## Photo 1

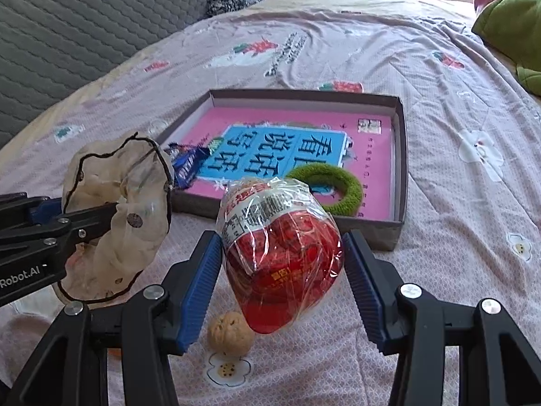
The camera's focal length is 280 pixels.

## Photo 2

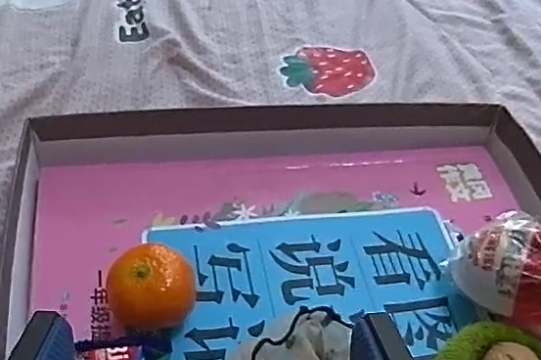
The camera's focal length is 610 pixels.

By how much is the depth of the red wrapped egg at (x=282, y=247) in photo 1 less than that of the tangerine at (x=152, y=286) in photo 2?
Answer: 5.9 inches
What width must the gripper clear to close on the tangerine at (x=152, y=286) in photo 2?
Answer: 1.6 inches
